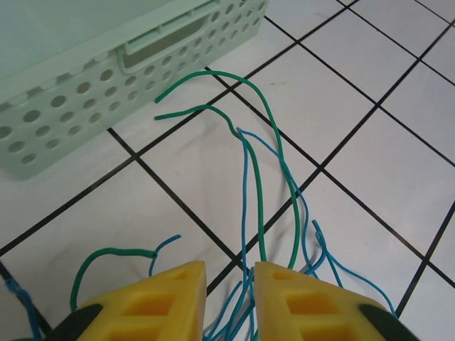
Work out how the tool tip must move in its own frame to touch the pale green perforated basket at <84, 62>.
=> left: 2.6 inches, up: 2.4 inches and forward: 2.6 inches
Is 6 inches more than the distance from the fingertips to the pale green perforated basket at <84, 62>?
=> yes
